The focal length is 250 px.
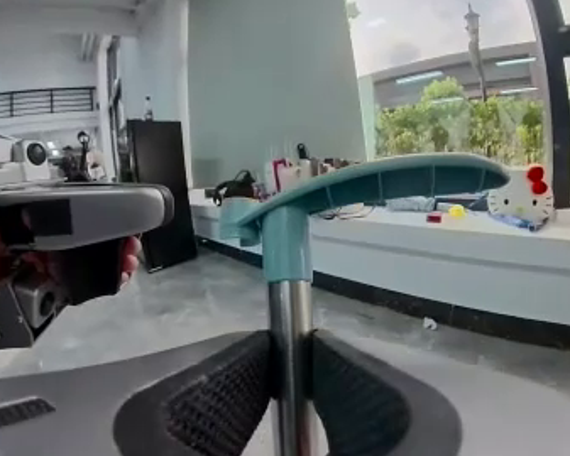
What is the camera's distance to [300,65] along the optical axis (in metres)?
1.314

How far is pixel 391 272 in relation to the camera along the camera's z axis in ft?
3.043

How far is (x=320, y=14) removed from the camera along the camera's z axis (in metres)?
1.145

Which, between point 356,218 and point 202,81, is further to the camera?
point 202,81

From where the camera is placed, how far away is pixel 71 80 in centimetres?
409.1

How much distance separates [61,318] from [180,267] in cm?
87.4

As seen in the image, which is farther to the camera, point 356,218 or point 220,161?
point 220,161

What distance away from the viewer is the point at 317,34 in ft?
3.913

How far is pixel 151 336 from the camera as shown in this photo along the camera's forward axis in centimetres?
110.2

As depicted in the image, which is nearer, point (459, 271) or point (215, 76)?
point (459, 271)

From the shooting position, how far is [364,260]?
1.004 m

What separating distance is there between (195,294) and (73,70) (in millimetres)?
6164

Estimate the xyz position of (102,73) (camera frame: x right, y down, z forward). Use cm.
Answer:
(-411.8, -334.5, 437.6)

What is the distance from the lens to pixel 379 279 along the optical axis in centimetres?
97.3

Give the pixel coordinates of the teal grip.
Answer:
[381,176]

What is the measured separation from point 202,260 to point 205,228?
0.267m

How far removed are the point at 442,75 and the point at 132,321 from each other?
76.56 inches

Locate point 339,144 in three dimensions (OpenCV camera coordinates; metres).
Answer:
(0.286, -0.438, 1.278)
